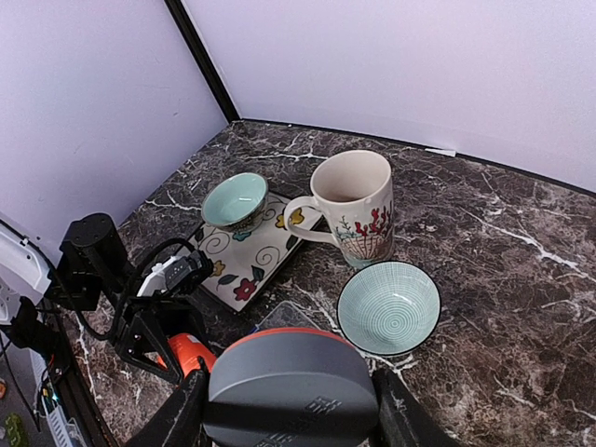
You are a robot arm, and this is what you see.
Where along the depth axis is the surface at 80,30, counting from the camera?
The depth is 0.547 m.
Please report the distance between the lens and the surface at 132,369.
Looks like 0.431 m.
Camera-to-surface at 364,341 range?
0.320 m or so.
